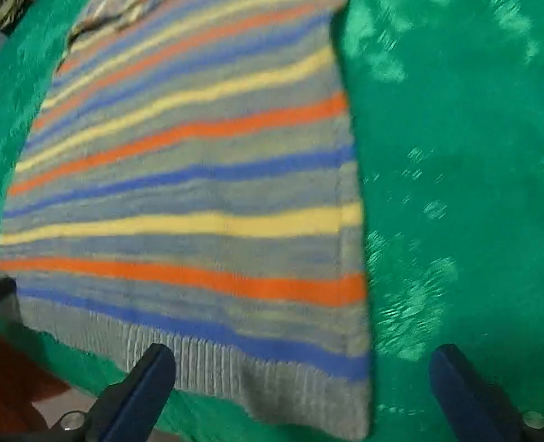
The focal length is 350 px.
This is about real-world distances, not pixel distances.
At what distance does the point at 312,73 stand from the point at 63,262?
19.4 centimetres

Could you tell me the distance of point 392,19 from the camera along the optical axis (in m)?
0.148

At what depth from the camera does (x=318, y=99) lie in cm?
14.9

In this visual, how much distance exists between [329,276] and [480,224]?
6.0 centimetres

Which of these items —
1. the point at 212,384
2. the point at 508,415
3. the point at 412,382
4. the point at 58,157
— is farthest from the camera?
the point at 58,157

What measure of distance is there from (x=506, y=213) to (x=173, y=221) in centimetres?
14.6

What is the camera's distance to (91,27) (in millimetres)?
316

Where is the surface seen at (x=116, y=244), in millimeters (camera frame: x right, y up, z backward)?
(-88, -12, -182)

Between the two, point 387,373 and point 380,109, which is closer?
point 387,373

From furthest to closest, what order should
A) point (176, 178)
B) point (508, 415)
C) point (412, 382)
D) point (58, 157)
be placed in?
1. point (58, 157)
2. point (176, 178)
3. point (412, 382)
4. point (508, 415)

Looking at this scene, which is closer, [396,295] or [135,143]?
[396,295]

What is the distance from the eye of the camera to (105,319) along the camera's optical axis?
0.173 metres

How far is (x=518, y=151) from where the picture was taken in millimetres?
109

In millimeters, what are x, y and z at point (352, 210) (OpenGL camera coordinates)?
(30, 4, -130)

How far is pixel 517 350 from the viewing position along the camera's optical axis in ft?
0.297

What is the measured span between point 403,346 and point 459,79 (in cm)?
11.5

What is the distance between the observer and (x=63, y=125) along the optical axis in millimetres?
264

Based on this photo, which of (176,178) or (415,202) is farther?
(176,178)

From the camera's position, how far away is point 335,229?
13.0 cm

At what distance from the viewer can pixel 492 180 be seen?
111mm

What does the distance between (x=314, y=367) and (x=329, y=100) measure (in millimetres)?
111

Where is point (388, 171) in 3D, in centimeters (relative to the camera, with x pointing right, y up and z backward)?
(4.5, 2.0, -13.0)

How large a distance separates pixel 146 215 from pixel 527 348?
18.3cm
